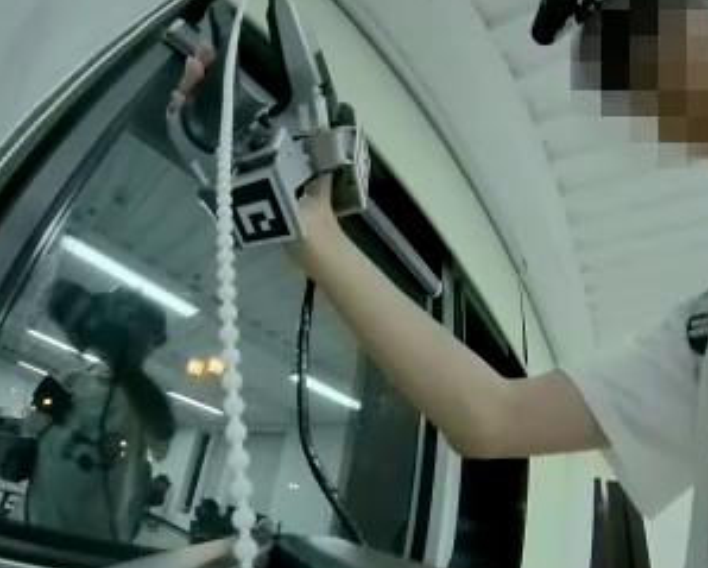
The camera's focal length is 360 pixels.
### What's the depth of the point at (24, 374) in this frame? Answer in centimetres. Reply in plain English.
The camera is separated from the point at (24, 374) by 23.3 centimetres.

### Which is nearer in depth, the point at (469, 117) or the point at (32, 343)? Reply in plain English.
Depth-wise, of the point at (469, 117) and the point at (32, 343), the nearer is the point at (32, 343).

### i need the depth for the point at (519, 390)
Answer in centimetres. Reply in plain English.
Looking through the camera, the point at (519, 390) is about 32.9 centimetres away.

